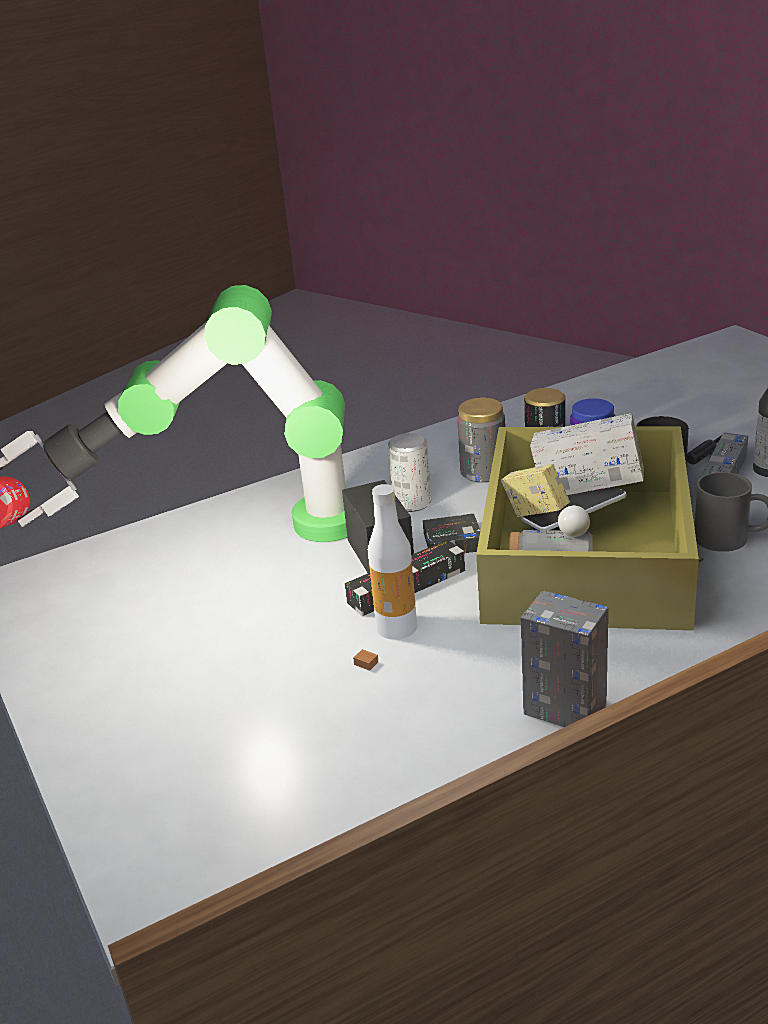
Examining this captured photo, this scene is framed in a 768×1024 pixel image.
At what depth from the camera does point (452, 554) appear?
1.70 metres

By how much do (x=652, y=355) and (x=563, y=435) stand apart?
0.73 metres

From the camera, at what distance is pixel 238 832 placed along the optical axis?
1.29m

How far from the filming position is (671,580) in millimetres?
1510

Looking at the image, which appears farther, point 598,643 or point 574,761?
point 598,643

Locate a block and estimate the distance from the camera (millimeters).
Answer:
(365, 659), 1532 millimeters

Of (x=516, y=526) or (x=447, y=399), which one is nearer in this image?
(x=516, y=526)

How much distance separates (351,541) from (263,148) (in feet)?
13.46

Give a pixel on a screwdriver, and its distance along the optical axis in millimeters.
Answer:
(702, 451), 1953 millimeters

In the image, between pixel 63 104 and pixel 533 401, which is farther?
pixel 63 104

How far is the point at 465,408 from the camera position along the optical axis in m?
1.93

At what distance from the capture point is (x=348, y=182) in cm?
530.2

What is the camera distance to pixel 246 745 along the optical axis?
1420mm

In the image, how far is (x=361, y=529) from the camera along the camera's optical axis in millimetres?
1708

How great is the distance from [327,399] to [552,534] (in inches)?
16.30

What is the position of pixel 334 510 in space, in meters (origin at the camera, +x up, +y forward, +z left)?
(0.002, 1.833, 0.082)

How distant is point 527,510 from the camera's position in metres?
1.72

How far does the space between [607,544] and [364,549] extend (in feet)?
1.27

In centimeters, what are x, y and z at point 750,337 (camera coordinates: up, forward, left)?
(38.3, 242.2, -80.5)
